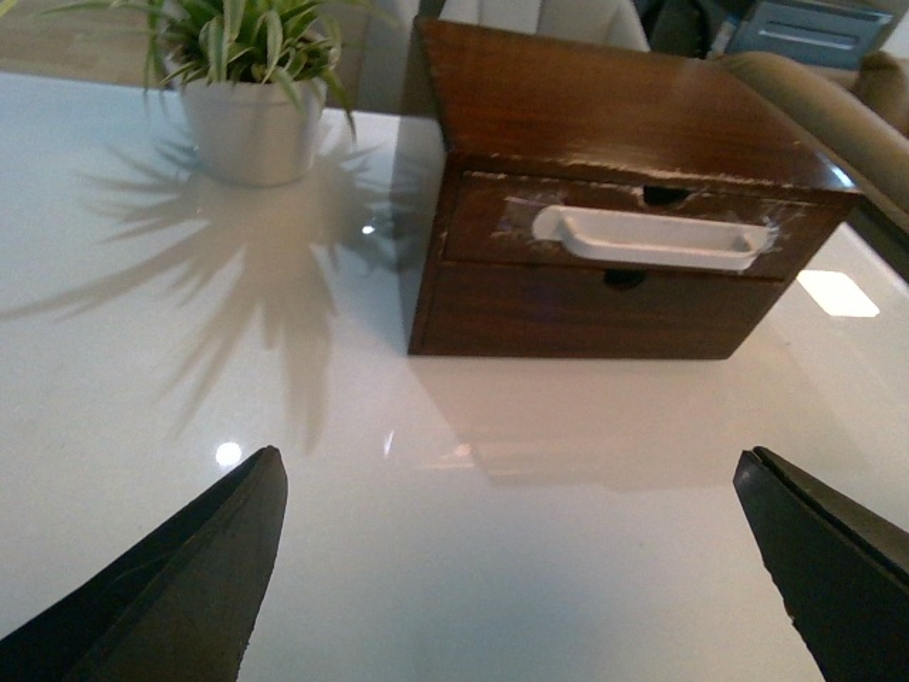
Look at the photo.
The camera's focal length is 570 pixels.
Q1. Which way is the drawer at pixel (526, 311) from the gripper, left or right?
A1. right

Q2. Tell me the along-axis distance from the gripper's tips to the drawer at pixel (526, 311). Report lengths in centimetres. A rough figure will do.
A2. 36

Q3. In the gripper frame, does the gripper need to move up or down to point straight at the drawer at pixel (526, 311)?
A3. down

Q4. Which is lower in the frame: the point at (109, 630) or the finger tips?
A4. the point at (109, 630)

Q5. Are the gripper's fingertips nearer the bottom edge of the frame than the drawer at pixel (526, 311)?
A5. yes

